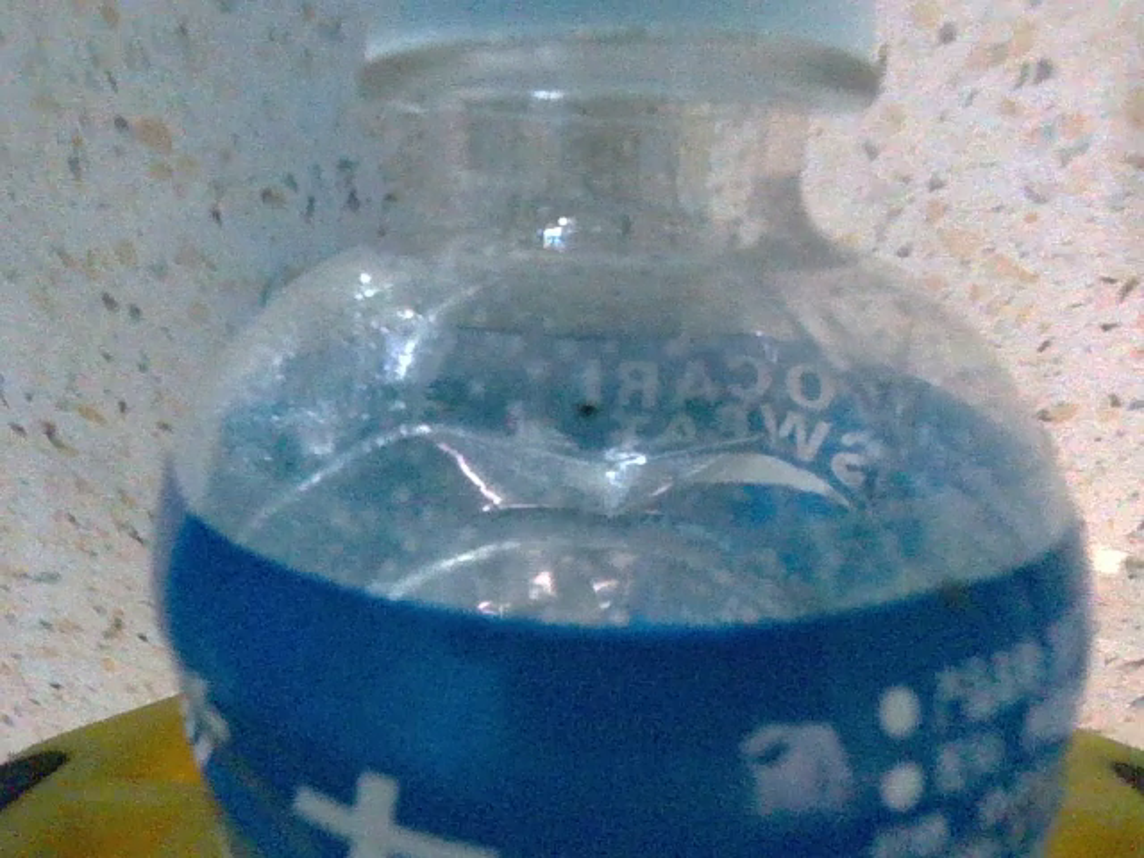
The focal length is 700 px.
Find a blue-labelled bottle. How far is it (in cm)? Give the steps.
Pixel: (605, 526)
Endpoints: (185, 428), (1037, 428)
Span in the image = 1037 - 185 = 852 px
Physical span: about 10.8 cm
Depth = focal length * physical span / span in the image = 700 * 10.8 / 852 = 8.9 cm
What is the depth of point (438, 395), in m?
0.087
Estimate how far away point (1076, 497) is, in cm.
8.7
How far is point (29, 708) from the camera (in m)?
0.121
